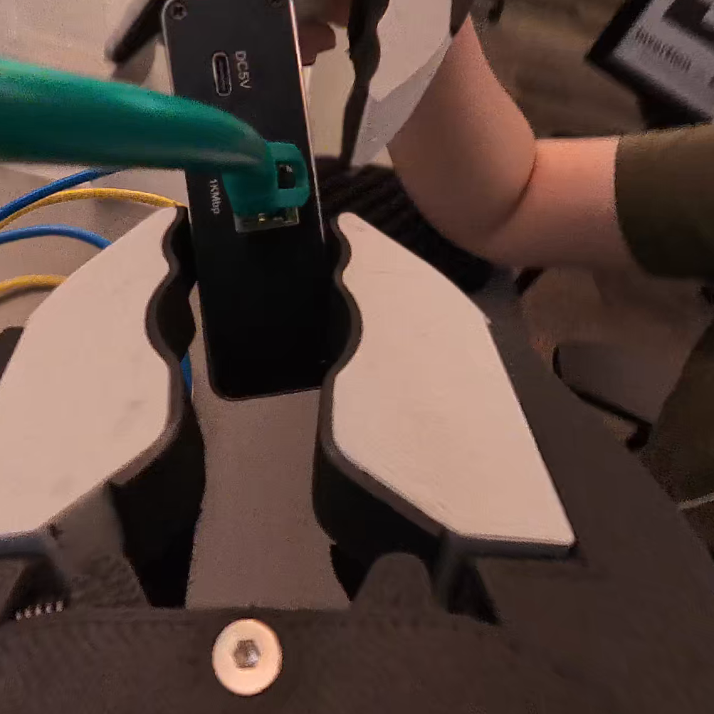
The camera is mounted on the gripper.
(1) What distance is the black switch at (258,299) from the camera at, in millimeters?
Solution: 115 millimeters
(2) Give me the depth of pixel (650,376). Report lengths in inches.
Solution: 26.8 inches
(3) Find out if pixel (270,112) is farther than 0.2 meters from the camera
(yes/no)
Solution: No
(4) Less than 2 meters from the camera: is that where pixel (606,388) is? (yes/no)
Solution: Yes
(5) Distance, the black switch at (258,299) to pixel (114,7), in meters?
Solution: 0.098 meters
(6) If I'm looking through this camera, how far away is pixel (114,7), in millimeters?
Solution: 136 millimeters
